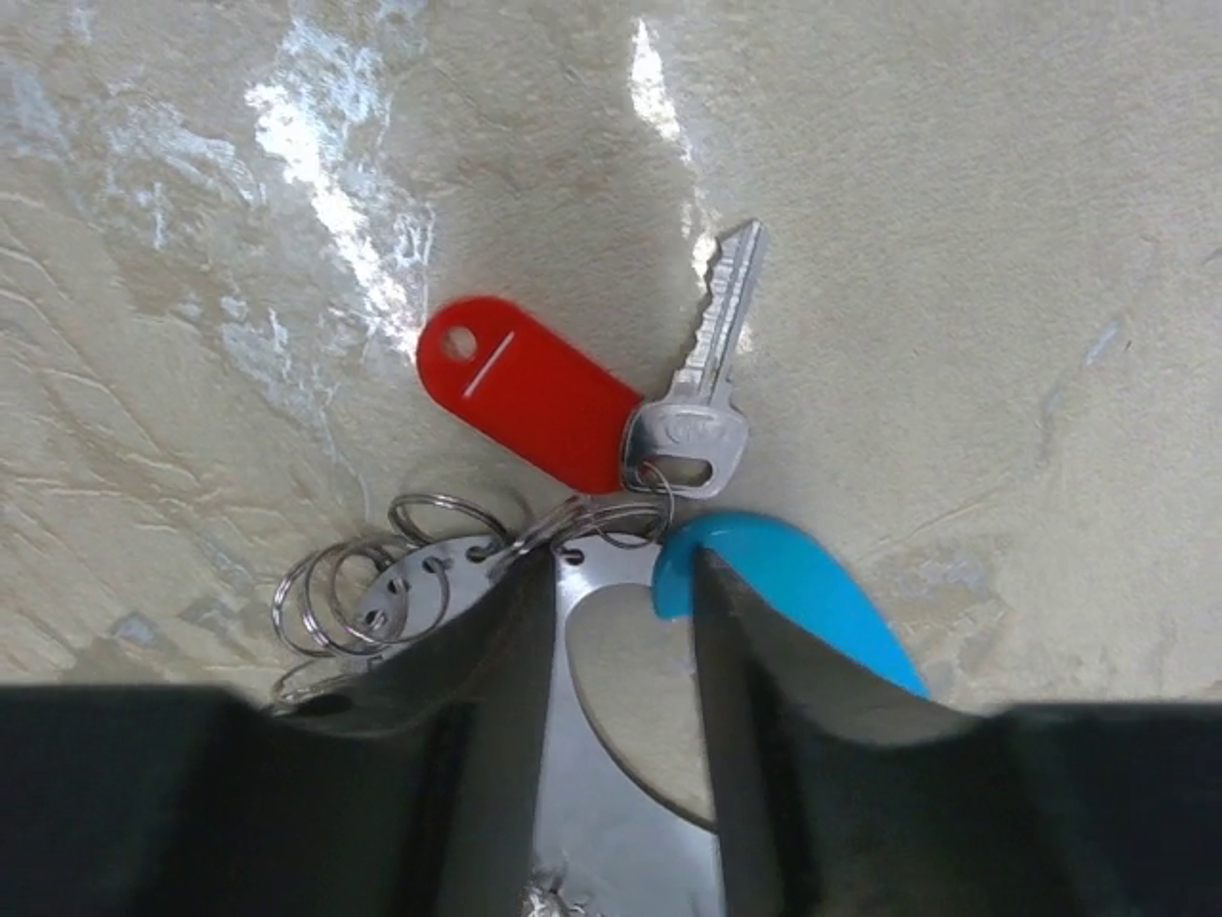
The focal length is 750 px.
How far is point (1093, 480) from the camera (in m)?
0.160
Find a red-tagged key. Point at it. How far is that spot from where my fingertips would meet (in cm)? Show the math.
Where the fingertips would meet: pixel (619, 560), depth ~ 14.9 cm
Red-tagged key: pixel (493, 363), depth ~ 13.0 cm
Forward = object depth - fingertip depth = 13.0 - 14.9 = -1.9 cm
Right of the fingertips ~ -2.2 cm
Down from the fingertips ~ -3.6 cm
Distance = sqrt(forward**2 + right**2 + down**2) = sqrt((-1.9)**2 + (-2.2)**2 + (-3.6)**2) = 4.6 cm
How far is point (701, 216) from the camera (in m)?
0.124
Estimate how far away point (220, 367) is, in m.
0.128
